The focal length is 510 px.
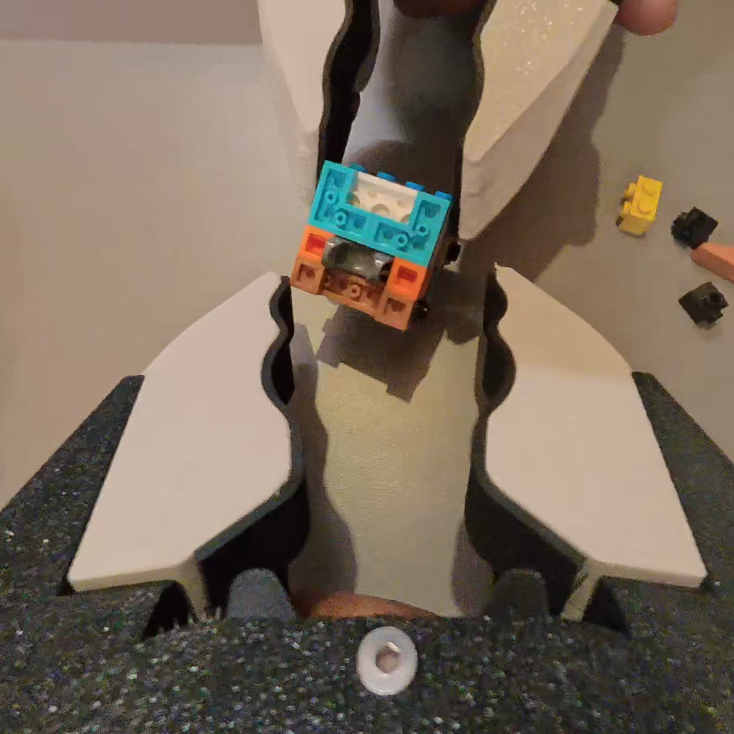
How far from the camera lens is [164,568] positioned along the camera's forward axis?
66 millimetres

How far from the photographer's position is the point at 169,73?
0.630 ft

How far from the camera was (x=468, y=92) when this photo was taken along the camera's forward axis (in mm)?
185

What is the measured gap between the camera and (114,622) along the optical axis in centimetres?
6.2

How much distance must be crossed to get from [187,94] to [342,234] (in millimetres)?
119

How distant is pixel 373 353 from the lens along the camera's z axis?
161 millimetres

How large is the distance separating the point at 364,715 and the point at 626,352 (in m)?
0.14

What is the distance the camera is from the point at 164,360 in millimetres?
98

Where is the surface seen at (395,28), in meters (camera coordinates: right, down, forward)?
(0.012, -0.140, 0.195)

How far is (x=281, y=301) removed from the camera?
0.12m

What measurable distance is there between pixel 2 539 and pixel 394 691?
53mm

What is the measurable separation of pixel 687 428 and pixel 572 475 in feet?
0.07

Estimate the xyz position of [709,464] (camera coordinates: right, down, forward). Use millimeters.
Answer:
(50, 14, 74)

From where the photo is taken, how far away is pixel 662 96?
0.595ft

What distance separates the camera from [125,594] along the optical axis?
0.212 feet

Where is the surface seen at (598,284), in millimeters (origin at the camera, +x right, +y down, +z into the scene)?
(78, -29, 164)
